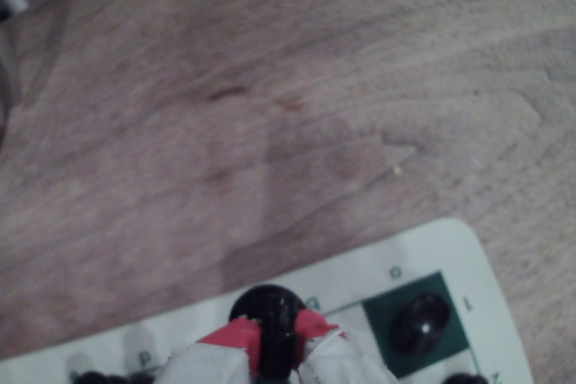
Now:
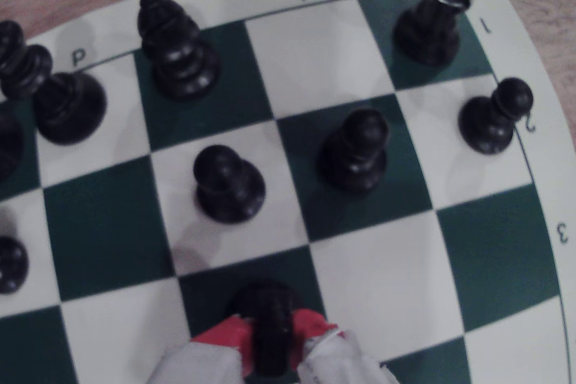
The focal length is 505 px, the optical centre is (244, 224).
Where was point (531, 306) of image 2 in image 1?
out of view
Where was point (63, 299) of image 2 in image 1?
out of view
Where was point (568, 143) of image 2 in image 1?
out of view
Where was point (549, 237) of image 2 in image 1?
out of view
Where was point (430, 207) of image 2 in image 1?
out of view
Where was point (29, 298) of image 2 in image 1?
out of view
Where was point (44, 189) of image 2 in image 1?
out of view
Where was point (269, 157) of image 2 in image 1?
out of view
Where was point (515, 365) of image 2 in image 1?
out of view
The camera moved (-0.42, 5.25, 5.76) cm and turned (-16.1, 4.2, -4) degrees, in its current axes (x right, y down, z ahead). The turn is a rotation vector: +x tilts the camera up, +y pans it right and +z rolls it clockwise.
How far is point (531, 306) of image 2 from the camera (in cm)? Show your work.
Match in image 1: out of view, so can't triangulate
Depth by eye ≈ 12.5 cm
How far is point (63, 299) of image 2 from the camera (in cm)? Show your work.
Match in image 1: out of view, so can't triangulate
Depth by eye ≈ 14.0 cm
